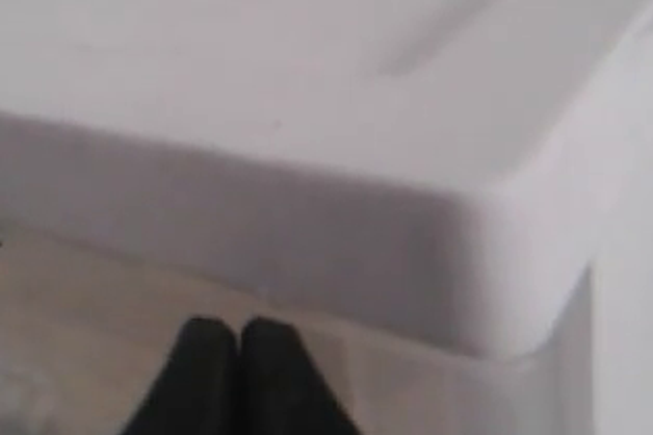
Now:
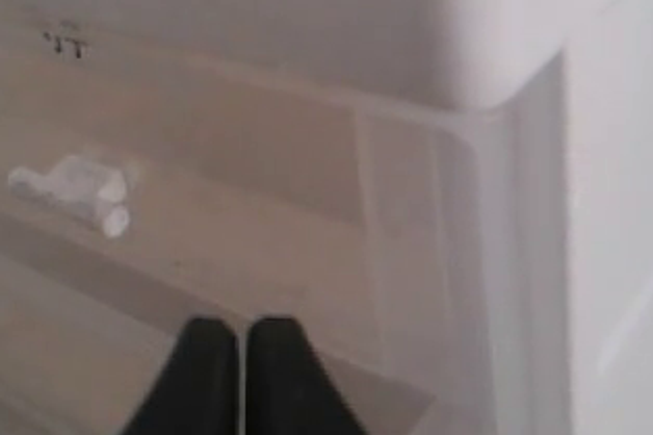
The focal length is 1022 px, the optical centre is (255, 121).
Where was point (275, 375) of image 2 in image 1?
on the gripper
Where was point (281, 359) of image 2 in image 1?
on the gripper
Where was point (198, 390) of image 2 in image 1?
on the gripper
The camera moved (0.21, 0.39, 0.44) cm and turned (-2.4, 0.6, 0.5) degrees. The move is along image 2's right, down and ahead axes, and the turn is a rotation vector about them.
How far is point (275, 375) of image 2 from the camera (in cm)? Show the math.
In image 1: it moves with the camera, so can't triangulate
Estimated depth ≈ 9.9 cm
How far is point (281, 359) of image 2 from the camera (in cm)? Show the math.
In image 1: it moves with the camera, so can't triangulate
Estimated depth ≈ 10.3 cm
